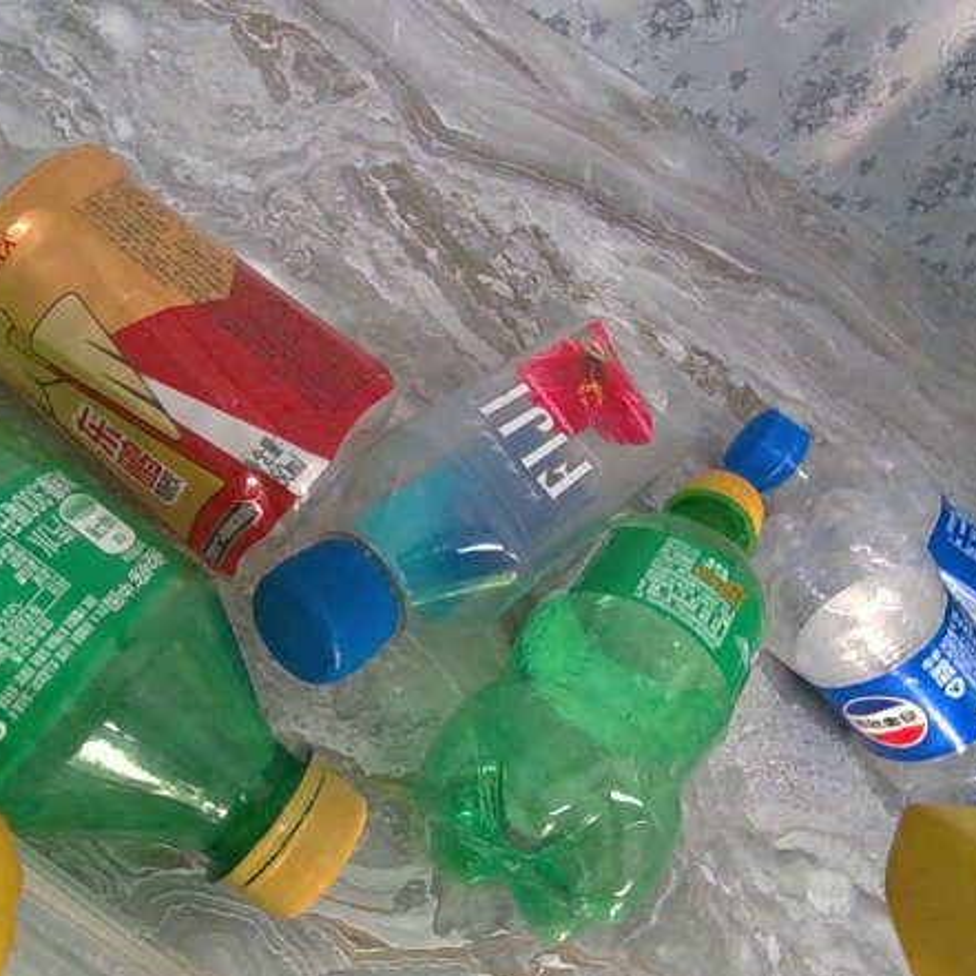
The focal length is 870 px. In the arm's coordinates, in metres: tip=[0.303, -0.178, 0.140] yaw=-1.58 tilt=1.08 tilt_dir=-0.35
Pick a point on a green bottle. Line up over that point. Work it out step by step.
Green bottle: at (549, 784)
Going straight down, the gripper lands at: (144, 948)
Error right in the image ≈ 0.066 m
Error up in the image ≈ 0.031 m
Image right, in the arm's axes = (cos(yaw), sin(yaw)) = (cos(-1.58), sin(-1.58)) = (-0.009, -1.000)
Image up, in the arm's axes = (-sin(yaw), cos(yaw)) = (1.000, -0.009)
Move = error right * image right + error up * image up = 0.066 * (-0.009, -1.000) + 0.031 * (1.000, -0.009) = (0.030, -0.066) m
Target = tip + move = (0.303, -0.178) + (0.030, -0.066) = (0.333, -0.244) m
Length of the move = sqrt(0.030^2 + (-0.066)^2) = 0.072 m
Already lined up (within 0.02 m)? 0.072 >= 0.02, so no
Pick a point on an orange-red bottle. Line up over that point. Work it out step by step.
Orange-red bottle: at (182, 366)
Going straight down, the gripper lands at: (144, 948)
Error right in the image ≈ -0.026 m, after correcting for the viewing angle (in raw pixels, the point is right of the landing spot)
Error up in the image ≈ 0.107 m
Image right, in the arm's axes = (cos(yaw), sin(yaw)) = (cos(-1.58), sin(-1.58)) = (-0.009, -1.000)
Image up, in the arm's axes = (-sin(yaw), cos(yaw)) = (1.000, -0.009)
Move = error right * image right + error up * image up = -0.026 * (-0.009, -1.000) + 0.107 * (1.000, -0.009) = (0.107, 0.025) m
Target = tip + move = (0.303, -0.178) + (0.107, 0.025) = (0.410, -0.153) m
Length of the move = sqrt(0.107^2 + 0.025^2) = 0.110 m
Already lined up (within 0.02 m)? 0.110 >= 0.02, so no
